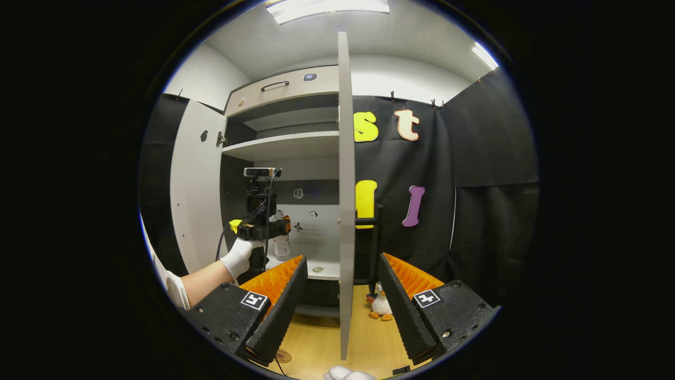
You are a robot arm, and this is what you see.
Q1. How far back from the lens is pixel column 283, row 112?
A: 108 centimetres B: 161 centimetres C: 72 centimetres D: 49 centimetres
A1. D

Q2. Please report the distance between the lens and the plush toy at pixel column 379, row 305.
A: 315 centimetres B: 92 centimetres C: 49 centimetres D: 170 centimetres
A2. C

Q3. Tell me how far into the scene pixel column 387, row 218 sits, measured from the camera.
A: 45 centimetres B: 195 centimetres C: 405 centimetres D: 94 centimetres
A3. D

Q4. Of the bottle at pixel column 282, row 244 and pixel column 465, row 236, is the latter farther from the camera?
A: Yes B: No
A4. A

Q5. Of the small round disc at pixel column 318, row 269 and pixel column 386, row 165, which lies nearer to the camera?
A: the small round disc at pixel column 318, row 269 B: pixel column 386, row 165
A5. A

Q6. Tell me the distance between the camera and pixel column 215, row 132.
A: 129 centimetres B: 71 centimetres C: 39 centimetres
A6. C

Q7. Depth estimate for pixel column 231, row 117, please.
A: 18 centimetres B: 42 centimetres C: 28 centimetres D: 64 centimetres
A7. B

Q8. Looking at this photo, what's the depth of pixel column 414, row 182?
A: 91 centimetres B: 182 centimetres
A8. A

